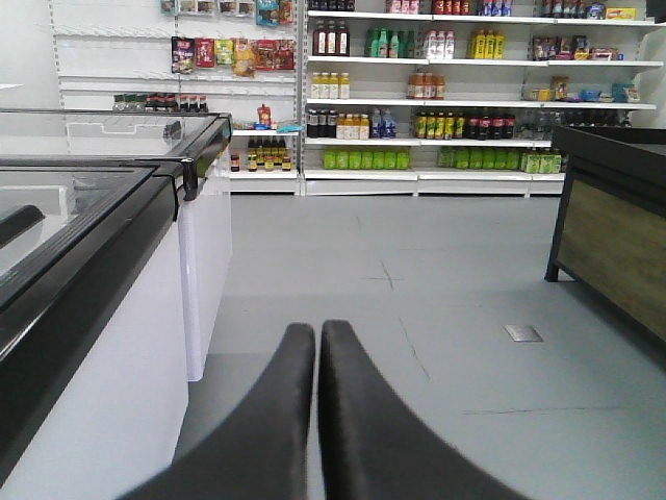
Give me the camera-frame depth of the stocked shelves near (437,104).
That's 392.8 cm.
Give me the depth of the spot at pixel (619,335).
That's 205.7 cm.
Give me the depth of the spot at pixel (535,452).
That's 144.4 cm.
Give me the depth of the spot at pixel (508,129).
That's 410.7 cm.
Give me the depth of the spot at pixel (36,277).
That's 47.6 cm.
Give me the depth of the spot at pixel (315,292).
That's 237.0 cm.
